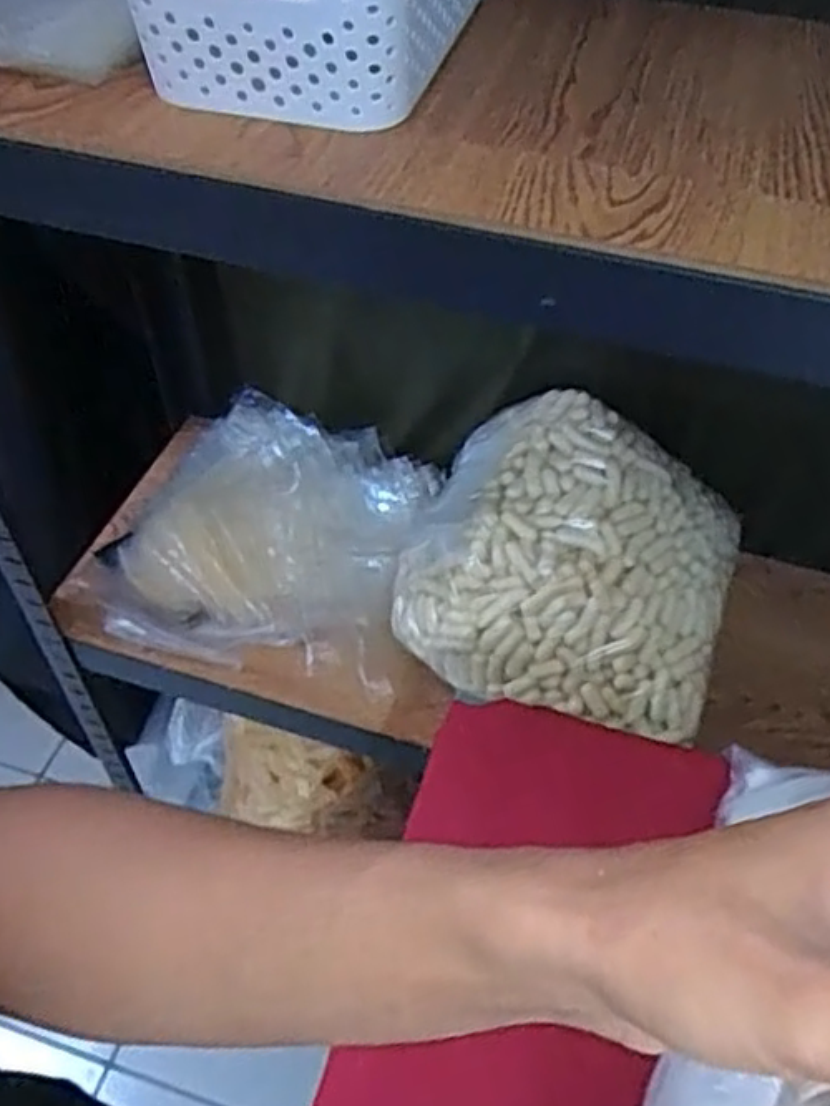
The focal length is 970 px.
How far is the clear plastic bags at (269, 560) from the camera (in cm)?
90.0
